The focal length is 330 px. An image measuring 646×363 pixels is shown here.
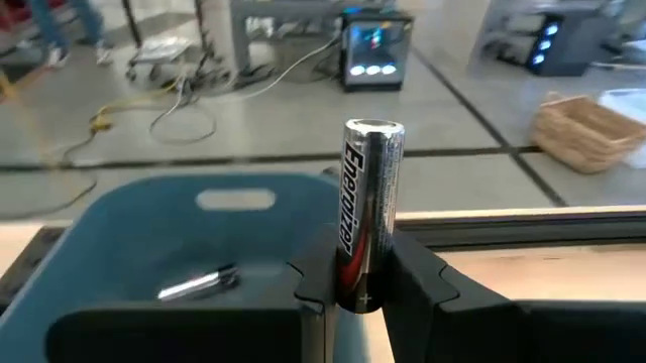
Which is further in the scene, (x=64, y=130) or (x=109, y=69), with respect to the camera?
(x=109, y=69)

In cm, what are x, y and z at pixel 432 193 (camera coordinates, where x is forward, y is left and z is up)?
(159.3, -51.8, -4.2)

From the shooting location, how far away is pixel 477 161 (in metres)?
1.811

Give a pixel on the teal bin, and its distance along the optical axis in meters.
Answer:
(132, 237), 0.190 meters

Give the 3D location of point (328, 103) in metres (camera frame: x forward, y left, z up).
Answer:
(2.318, -0.016, 0.576)

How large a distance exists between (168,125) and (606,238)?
2172 millimetres

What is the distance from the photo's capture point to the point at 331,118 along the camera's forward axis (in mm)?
2150

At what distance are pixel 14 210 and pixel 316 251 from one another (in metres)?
1.914

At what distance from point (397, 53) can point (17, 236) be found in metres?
2.460

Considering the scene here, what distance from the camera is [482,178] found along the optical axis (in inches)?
66.58

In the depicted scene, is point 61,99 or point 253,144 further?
point 61,99

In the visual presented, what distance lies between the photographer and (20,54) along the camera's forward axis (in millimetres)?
2771

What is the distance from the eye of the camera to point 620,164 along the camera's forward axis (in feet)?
5.990

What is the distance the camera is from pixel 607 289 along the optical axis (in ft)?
0.777

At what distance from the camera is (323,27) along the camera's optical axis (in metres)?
2.714

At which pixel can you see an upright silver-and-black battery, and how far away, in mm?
(365,211), 73 mm

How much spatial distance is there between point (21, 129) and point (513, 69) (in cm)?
372.2

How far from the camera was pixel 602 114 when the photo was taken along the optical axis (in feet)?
5.991

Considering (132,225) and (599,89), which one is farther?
(599,89)
